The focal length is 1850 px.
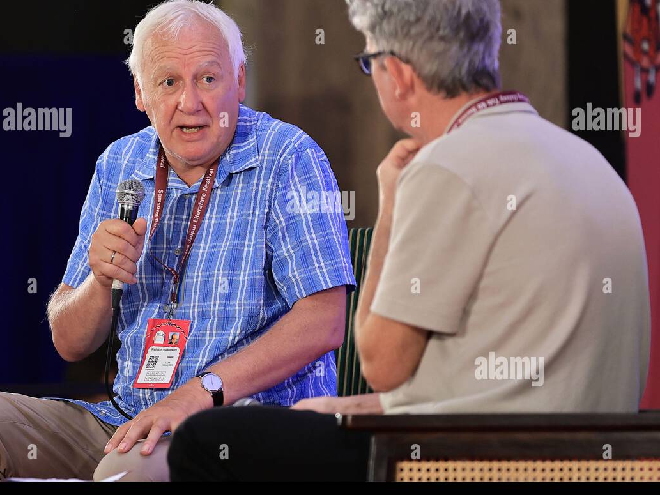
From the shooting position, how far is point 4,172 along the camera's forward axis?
8.17 metres

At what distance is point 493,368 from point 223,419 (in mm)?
496

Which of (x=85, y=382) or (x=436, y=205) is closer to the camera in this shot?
(x=436, y=205)

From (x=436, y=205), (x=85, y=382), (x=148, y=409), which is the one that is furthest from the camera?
(x=85, y=382)

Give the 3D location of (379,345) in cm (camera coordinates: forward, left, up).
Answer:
(299, -8, -16)

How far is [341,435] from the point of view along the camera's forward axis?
3073mm

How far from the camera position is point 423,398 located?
3077 mm

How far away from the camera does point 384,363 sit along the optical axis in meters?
3.01

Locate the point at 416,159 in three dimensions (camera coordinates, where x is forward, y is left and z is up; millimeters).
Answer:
(2947, -138, 140)

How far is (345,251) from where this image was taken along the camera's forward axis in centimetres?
439

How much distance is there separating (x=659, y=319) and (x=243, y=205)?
3.93 m

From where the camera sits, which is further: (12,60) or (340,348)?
(12,60)

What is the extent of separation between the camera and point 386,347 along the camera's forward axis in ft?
9.79

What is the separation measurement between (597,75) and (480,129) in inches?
216

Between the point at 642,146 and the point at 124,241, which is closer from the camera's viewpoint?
the point at 124,241

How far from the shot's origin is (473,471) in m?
2.80

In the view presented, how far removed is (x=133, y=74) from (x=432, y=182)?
2076 mm

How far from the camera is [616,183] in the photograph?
122 inches

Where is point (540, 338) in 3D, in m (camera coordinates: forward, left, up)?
(2.94, -0.33, -0.14)

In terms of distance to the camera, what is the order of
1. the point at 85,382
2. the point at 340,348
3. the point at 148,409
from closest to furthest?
the point at 148,409 → the point at 340,348 → the point at 85,382

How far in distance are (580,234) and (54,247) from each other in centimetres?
555

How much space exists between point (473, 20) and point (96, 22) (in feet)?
17.3
